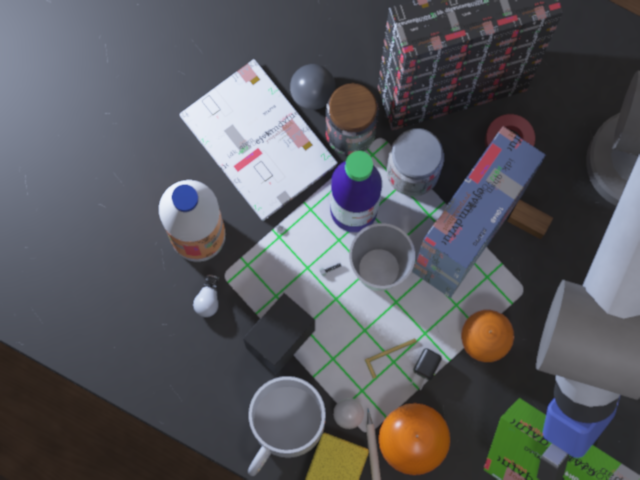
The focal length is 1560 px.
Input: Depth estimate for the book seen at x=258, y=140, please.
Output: Approximately 1.96 meters.
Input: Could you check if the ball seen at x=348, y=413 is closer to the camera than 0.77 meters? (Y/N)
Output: N
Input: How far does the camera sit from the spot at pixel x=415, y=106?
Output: Approximately 1.89 meters.
